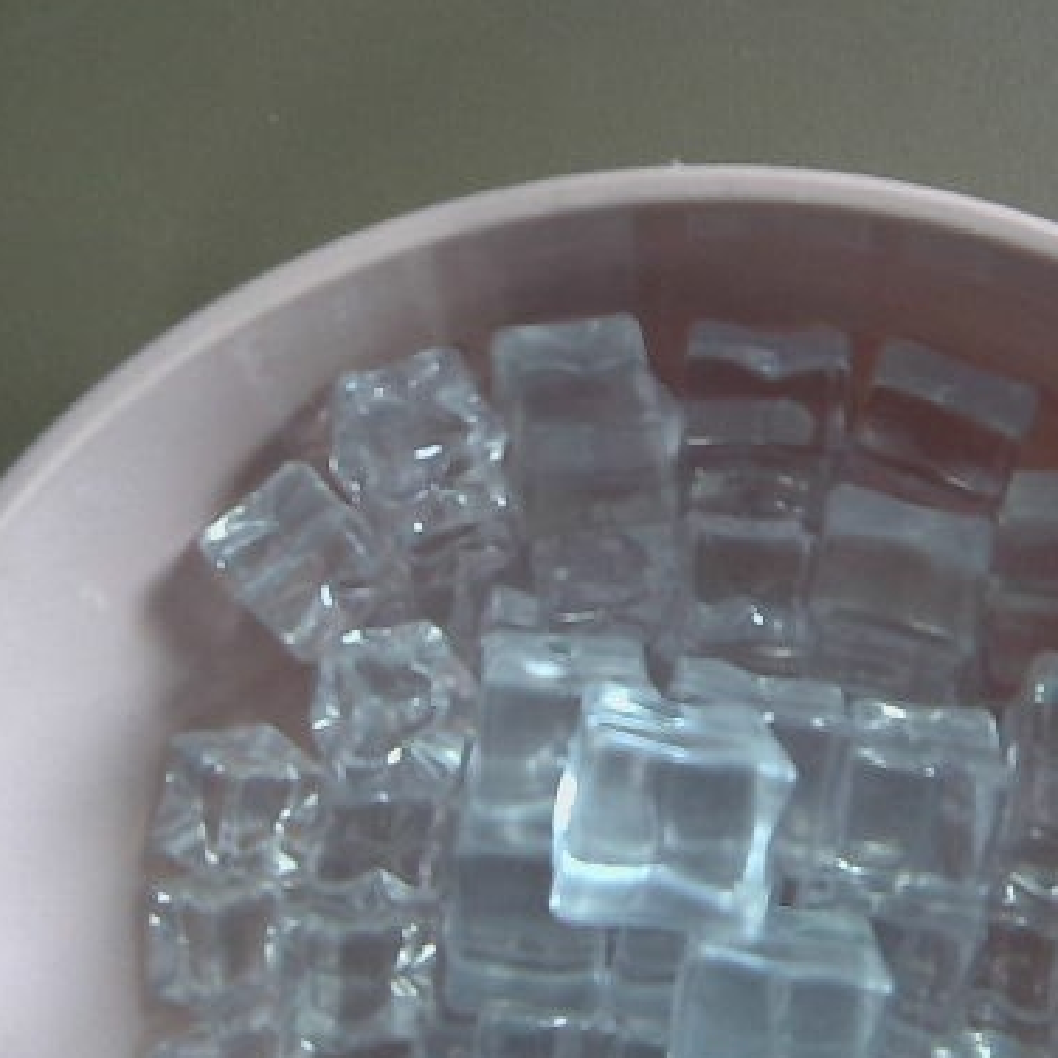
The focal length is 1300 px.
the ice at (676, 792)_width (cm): 3
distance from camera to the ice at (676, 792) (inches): 7
